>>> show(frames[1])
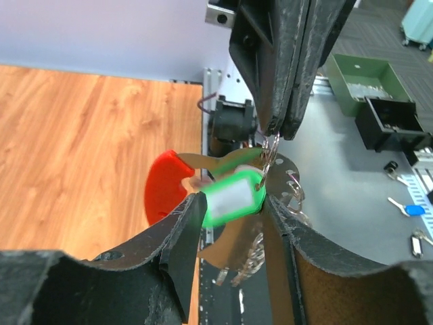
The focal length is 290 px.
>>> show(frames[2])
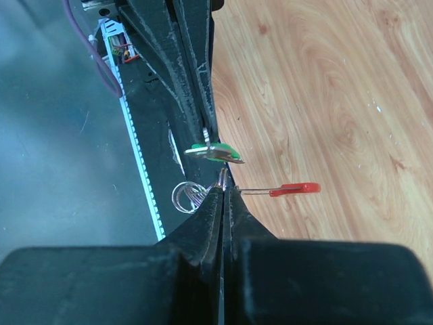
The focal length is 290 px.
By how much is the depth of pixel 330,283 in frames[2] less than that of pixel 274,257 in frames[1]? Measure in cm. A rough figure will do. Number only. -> 8
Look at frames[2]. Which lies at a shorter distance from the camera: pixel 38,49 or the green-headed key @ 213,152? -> green-headed key @ 213,152
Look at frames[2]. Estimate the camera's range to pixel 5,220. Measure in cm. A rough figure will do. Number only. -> 50
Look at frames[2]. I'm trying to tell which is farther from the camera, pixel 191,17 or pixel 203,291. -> pixel 191,17
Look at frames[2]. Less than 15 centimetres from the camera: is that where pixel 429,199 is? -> no
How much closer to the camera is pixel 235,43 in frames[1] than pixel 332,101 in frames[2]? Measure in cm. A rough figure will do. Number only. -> 22
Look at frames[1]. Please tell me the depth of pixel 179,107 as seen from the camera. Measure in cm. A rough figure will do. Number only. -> 71
